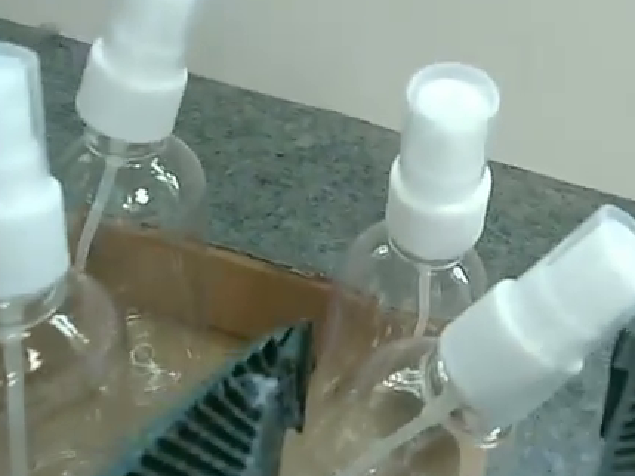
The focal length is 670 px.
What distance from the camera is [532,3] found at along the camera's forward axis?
303 millimetres

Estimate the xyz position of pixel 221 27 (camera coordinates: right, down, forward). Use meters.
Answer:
(-0.051, -0.113, 0.359)

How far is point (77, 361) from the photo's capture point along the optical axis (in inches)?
5.70

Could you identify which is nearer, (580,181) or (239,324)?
(239,324)

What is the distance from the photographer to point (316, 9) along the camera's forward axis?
338mm

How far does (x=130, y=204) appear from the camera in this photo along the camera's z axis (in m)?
0.179

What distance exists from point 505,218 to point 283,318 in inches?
5.41

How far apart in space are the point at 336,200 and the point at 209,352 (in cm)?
10.3

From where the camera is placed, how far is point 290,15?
34.3 centimetres

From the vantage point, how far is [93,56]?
158mm

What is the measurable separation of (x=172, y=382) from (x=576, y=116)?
0.234 meters

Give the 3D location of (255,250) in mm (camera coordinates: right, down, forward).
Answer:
(-26, 5, 289)

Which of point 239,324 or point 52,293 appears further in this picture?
point 239,324

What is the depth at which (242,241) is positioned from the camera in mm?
292

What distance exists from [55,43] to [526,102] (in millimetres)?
257

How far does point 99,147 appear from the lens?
17.0cm

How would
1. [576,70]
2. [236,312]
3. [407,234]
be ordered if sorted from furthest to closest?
[576,70] > [236,312] > [407,234]
